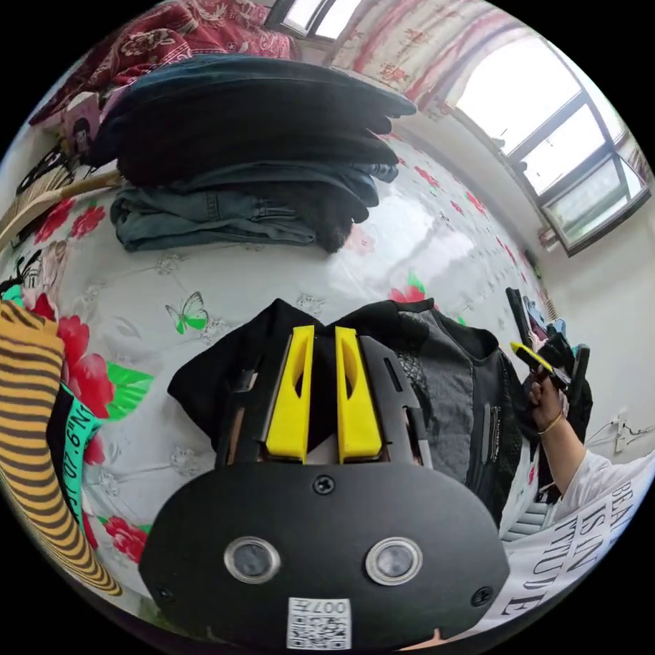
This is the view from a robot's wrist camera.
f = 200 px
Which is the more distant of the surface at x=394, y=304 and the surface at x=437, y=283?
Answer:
The surface at x=437, y=283.
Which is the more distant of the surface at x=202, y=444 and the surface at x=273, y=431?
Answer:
The surface at x=202, y=444.
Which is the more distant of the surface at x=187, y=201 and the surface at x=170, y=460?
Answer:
The surface at x=187, y=201.
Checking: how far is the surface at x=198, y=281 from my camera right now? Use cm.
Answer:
20.7cm.
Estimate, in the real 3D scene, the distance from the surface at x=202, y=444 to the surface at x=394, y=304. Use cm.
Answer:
27.0cm.
